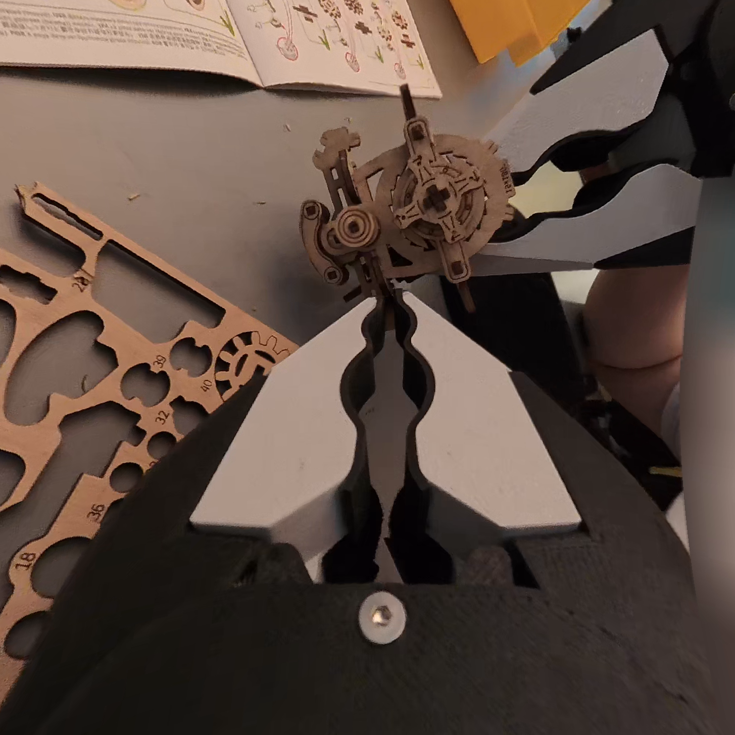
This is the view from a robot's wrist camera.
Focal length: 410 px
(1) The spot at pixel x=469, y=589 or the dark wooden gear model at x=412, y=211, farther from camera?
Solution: The dark wooden gear model at x=412, y=211 is the farther one.
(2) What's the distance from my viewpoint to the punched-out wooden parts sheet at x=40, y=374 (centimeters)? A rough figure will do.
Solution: About 11 centimeters.
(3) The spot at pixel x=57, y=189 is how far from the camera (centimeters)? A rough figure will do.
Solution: 12 centimeters from the camera.
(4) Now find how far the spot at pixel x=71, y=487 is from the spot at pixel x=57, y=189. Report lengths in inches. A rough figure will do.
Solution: That's roughly 3 inches.
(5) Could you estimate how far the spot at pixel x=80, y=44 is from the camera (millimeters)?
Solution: 118 millimeters.
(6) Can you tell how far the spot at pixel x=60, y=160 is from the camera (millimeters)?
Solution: I'd say 117 millimeters.
